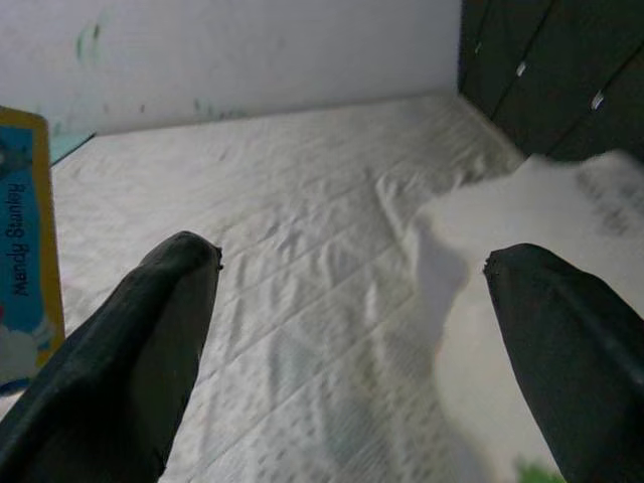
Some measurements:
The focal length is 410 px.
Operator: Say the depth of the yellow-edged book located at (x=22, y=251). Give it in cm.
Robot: The estimated depth of the yellow-edged book located at (x=22, y=251) from the camera is 24.9 centimeters.
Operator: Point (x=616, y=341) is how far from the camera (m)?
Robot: Point (x=616, y=341) is at a depth of 0.063 meters.
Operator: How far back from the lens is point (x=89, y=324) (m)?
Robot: Point (x=89, y=324) has a depth from the camera of 0.063 meters.
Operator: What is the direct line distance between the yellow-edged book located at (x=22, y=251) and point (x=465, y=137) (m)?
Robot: Point (x=465, y=137) lies at a distance from the yellow-edged book located at (x=22, y=251) of about 0.963 meters.
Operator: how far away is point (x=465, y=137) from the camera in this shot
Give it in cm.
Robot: Looking through the camera, point (x=465, y=137) is about 101.0 centimeters away.
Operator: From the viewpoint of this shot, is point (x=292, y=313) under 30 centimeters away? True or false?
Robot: False
